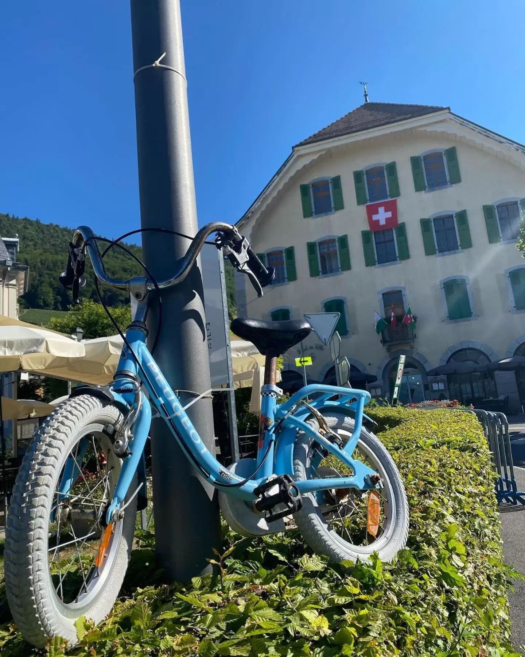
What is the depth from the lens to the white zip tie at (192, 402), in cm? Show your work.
Edges: (153, 409), (212, 389)
True span across the line of sight ≈ 26.7 cm
Apparent span = √((212 - 153)² + (409 - 389)²) = 62 px
Focal length ≈ 480 px
Depth = focal length · true span / apparent span = 480 · 26.7 / 62 = 206.7 cm
